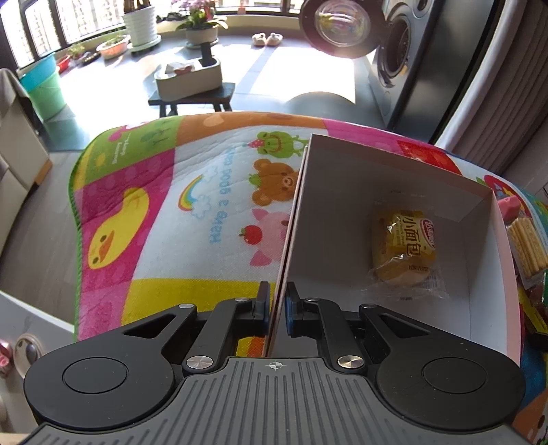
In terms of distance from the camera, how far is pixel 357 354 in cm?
6.1

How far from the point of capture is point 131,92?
131.0cm

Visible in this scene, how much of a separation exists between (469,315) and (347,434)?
0.781ft

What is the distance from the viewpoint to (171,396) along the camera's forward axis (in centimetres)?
4.6

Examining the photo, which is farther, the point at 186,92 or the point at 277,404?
the point at 186,92

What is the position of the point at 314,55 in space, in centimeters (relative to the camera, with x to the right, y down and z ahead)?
(30.5, -127.2, 160.0)

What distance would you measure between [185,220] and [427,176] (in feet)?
0.734

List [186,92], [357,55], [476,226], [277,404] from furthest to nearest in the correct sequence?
[357,55]
[186,92]
[476,226]
[277,404]

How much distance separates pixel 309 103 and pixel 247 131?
111.8cm

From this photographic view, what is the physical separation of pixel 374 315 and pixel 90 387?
93mm

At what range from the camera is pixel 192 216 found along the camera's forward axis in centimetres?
23.5

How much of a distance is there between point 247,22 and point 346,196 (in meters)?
2.322

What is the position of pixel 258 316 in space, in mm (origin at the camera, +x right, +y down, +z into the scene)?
(-6, 35, 95)

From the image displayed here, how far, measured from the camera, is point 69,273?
68.9 cm

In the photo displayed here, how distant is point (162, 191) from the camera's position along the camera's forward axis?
297mm

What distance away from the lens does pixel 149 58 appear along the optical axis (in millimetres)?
1589

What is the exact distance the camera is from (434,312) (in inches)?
7.26

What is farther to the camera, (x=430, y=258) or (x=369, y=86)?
(x=369, y=86)

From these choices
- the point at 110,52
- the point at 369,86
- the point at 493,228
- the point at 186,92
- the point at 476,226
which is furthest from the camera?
the point at 110,52

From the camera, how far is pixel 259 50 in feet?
5.264

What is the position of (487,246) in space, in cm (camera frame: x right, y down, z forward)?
(19.7, 1.9, 17.5)

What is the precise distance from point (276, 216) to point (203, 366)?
18.4cm

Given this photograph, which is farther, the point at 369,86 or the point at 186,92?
the point at 369,86
